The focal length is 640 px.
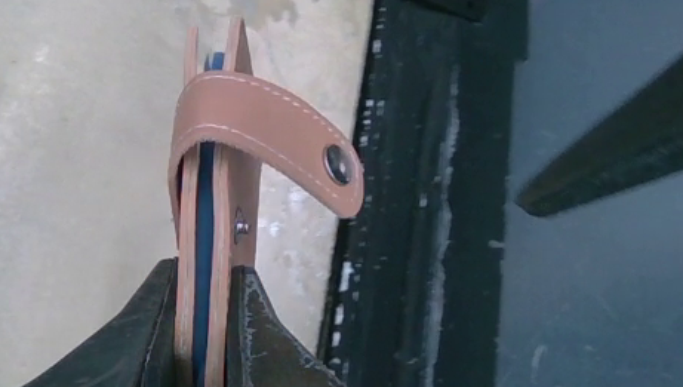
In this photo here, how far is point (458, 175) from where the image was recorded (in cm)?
43.8

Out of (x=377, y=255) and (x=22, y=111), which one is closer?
(x=22, y=111)

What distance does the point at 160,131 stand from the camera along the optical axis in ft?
1.157

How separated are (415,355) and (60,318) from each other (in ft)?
0.677

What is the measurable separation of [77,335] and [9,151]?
0.102 m

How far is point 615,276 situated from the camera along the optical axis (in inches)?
18.94

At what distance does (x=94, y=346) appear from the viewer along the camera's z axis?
0.294ft

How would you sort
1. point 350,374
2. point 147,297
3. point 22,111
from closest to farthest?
point 147,297, point 22,111, point 350,374

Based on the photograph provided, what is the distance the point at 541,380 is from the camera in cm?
42.9

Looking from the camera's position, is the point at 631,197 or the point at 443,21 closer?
the point at 443,21

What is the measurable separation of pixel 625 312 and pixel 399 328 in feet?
0.598

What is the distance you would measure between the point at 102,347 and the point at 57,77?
0.284 metres

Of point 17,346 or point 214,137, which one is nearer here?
point 214,137

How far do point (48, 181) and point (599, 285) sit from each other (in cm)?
37.1

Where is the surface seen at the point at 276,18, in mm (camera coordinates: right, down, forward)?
(-43, -113, 408)

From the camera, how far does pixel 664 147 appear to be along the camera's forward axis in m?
0.147

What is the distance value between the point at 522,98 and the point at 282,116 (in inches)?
14.88

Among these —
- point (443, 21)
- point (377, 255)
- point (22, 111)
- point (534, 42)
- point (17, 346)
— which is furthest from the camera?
point (534, 42)

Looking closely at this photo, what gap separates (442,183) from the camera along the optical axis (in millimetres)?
431

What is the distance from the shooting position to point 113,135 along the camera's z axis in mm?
339

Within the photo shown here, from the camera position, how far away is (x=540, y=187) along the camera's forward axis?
0.165 metres

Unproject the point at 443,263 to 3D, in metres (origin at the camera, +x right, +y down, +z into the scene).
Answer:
(0.061, 0.043, 0.414)

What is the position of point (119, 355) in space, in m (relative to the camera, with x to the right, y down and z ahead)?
(-0.031, 0.023, 0.086)
